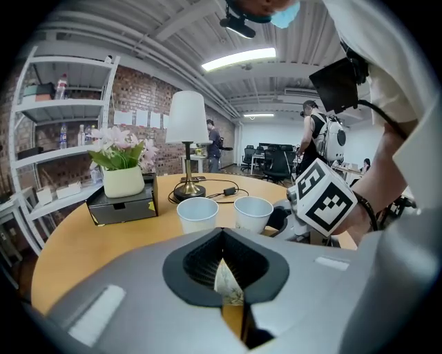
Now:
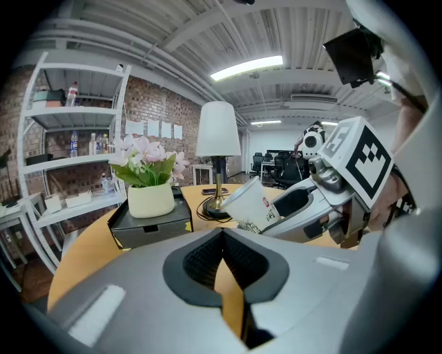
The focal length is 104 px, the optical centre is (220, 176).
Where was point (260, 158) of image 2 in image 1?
[251, 151]
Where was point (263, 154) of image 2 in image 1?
[255, 147]
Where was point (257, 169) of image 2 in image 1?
[248, 162]
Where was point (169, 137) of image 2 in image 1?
[158, 127]
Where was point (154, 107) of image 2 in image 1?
[143, 97]
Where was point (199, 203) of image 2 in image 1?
[173, 189]
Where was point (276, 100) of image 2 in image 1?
[270, 93]
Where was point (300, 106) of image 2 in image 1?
[293, 101]
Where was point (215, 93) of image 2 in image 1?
[207, 84]
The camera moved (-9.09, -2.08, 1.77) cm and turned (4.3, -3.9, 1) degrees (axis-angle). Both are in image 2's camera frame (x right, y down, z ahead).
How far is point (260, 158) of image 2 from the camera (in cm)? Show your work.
Match in image 1: (251, 151)
Lens distortion: small
Corrected for the turn = (251, 151) rotated by (-4.3, 3.9, -1) degrees = (258, 158)
Parallax in x = 258 − 260 = -2 px, too small to triangulate
Estimated depth ≈ 443.6 cm
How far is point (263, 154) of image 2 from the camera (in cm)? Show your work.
Match in image 1: (255, 147)
Lens distortion: small
Corrected for the turn = (255, 147) rotated by (-4.3, 3.9, -1) degrees = (262, 154)
Parallax in x = 262 − 263 = -1 px, too small to triangulate
Estimated depth ≈ 468.1 cm
